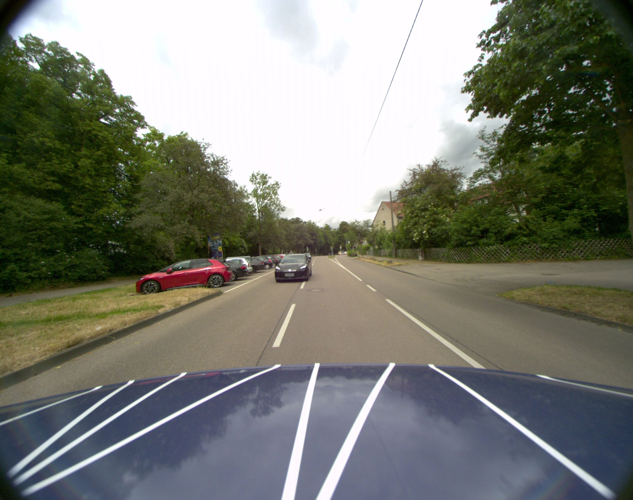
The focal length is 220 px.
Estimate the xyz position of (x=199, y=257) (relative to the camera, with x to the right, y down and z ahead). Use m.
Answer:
(-15.31, 0.70, 28.70)

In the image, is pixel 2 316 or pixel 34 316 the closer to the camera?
pixel 34 316

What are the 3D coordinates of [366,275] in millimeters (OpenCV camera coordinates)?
(3214, 1541, 14725)

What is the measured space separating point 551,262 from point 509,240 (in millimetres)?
2474

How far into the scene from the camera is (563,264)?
1258 centimetres

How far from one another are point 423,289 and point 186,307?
341 inches

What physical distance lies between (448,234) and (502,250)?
3.89 meters

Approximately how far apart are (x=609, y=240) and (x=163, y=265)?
110ft

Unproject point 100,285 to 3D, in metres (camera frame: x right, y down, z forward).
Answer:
(-14.69, 2.24, 15.00)

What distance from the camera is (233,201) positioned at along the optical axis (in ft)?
66.0

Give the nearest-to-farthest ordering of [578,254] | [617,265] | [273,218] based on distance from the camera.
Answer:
[617,265] → [578,254] → [273,218]

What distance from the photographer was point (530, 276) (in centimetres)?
976

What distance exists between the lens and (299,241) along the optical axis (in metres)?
62.0

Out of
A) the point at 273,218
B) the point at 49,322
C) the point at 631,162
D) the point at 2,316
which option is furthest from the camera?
the point at 273,218

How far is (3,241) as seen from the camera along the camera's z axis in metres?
11.1

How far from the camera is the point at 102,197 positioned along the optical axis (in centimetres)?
1549

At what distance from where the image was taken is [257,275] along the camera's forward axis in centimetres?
1810

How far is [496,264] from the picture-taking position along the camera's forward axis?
14980mm

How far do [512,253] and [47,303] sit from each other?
79.8 feet

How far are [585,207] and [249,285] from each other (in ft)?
65.5

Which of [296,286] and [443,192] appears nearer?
[296,286]

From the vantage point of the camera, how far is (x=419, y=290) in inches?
355
